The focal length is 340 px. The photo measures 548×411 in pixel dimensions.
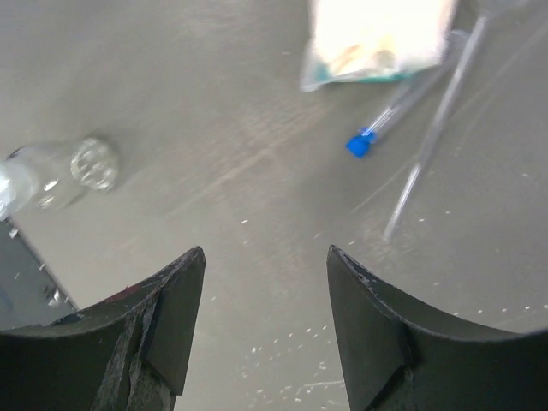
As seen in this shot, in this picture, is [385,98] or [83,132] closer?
[385,98]

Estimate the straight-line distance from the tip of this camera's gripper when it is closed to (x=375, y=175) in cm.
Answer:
10.7

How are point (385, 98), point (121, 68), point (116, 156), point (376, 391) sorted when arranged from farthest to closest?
point (116, 156) → point (121, 68) → point (385, 98) → point (376, 391)

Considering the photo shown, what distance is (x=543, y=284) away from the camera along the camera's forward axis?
214 mm

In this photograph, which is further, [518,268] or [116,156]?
[116,156]

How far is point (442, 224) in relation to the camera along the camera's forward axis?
217 mm

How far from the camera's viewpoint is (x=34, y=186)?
197 mm

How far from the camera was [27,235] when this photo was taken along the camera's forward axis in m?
0.299

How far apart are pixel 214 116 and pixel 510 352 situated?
8.60 inches

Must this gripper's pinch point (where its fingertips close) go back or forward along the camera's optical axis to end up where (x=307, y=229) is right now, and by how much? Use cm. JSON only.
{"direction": "forward", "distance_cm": 8.9}

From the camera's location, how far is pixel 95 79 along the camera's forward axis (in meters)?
0.243

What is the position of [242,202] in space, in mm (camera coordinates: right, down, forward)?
(-23, -4, 244)

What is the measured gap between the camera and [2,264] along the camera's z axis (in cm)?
31.1

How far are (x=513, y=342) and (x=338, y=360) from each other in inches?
9.67

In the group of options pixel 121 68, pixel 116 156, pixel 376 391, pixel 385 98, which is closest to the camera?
pixel 376 391

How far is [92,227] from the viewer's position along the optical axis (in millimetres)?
280

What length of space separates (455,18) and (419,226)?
12.3 centimetres

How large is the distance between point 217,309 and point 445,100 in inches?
8.73

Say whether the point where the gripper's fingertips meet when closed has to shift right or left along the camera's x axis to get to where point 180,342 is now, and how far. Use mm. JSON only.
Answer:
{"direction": "left", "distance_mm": 26}

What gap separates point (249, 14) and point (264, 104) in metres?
0.056

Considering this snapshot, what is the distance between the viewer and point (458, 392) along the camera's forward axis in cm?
5.2

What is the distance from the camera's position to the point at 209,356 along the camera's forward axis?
0.289 m

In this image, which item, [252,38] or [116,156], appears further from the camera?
[116,156]

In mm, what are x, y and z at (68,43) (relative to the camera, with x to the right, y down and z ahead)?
(-149, -120, 240)

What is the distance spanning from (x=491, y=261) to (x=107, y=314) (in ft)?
0.751

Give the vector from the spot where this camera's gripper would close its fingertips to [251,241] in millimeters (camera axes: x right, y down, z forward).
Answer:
(-13, 5, 102)

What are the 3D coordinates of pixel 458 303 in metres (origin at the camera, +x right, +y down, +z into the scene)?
(0.127, 0.066, 0.229)
